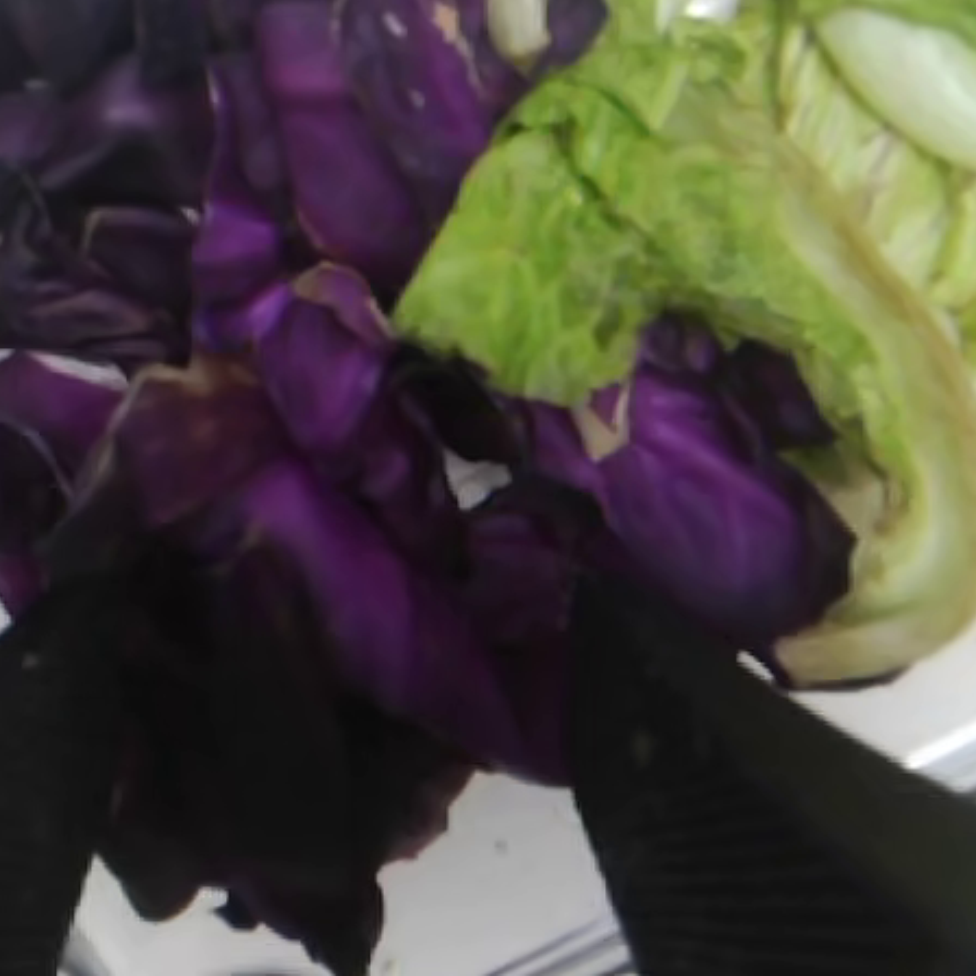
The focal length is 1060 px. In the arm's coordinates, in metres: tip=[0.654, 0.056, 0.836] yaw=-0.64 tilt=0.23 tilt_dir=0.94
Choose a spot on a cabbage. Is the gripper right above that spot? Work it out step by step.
Cabbage: at (295, 478)
Where the gripper would land: (346, 639)
Gap right in the picture ≈ -0.007 m
Gap up in the picture ≈ 0.019 m
Picture right, in the arm's axes = (cos(yaw), sin(yaw)) = (cos(-0.64), sin(-0.64)) = (0.802, -0.597)
Picture up, in the arm's axes = (-sin(yaw), cos(yaw)) = (0.597, 0.802)
Move = gap right × picture right + gap up × picture up = -0.007 × (0.802, -0.597) + 0.019 × (0.597, 0.802) = (0.006, 0.019) m
Goal = tip + move = (0.654, 0.056) + (0.006, 0.019) = (0.660, 0.075) m
Distance to move = √(0.006² + 0.019²) = 0.01992 m
Lined up (within 0.02 m)? 0.01992 < 0.02, so yes
